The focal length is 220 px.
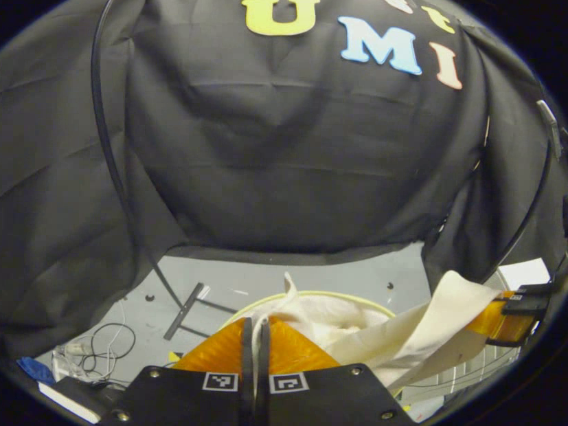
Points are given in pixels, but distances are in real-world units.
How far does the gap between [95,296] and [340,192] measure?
123.7 centimetres

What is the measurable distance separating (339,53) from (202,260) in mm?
1296

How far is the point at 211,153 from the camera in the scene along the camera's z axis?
0.81m

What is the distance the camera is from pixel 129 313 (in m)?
0.75

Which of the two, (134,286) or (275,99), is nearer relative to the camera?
(275,99)

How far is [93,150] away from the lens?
546 mm

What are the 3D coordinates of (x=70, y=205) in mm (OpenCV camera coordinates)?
(-743, -26, 497)

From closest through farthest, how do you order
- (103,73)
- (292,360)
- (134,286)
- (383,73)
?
1. (292,360)
2. (103,73)
3. (383,73)
4. (134,286)

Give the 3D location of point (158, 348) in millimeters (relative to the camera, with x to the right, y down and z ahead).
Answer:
(-501, 662, 643)

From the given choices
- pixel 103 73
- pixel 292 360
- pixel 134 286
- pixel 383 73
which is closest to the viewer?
pixel 292 360

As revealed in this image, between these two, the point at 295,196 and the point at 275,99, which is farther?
the point at 295,196

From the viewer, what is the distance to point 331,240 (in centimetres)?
119.6

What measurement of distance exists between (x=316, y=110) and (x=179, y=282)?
1088mm

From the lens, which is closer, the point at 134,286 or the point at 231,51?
the point at 231,51

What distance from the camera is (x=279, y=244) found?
117.0 centimetres

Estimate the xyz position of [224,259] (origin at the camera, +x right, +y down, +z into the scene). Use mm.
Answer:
(-310, 283, 1115)

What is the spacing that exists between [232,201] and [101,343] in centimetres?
103.3

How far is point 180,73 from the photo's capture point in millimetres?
607

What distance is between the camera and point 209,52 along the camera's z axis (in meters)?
0.58

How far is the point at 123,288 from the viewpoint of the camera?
2.609 ft

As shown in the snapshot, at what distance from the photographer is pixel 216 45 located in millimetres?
565

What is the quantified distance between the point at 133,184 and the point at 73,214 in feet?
1.05

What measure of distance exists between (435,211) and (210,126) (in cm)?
125.3
